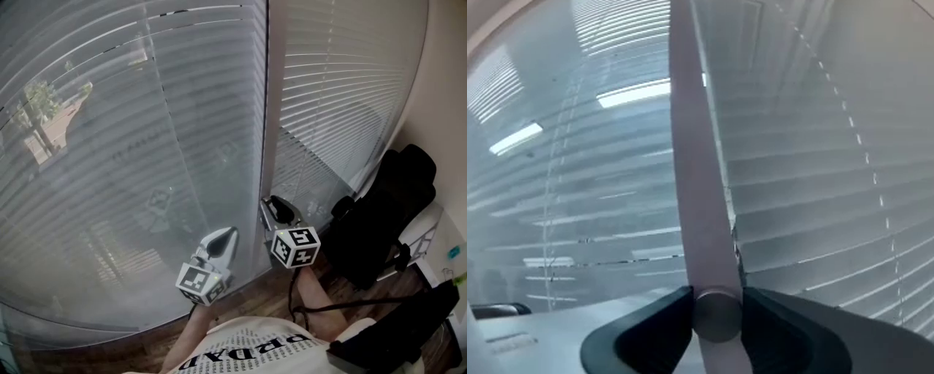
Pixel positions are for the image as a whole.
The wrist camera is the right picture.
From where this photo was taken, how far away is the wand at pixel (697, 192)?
11.8 cm.
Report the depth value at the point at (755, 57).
20.4 cm.
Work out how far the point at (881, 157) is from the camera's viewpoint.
14.7 cm.
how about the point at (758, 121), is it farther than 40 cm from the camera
No.
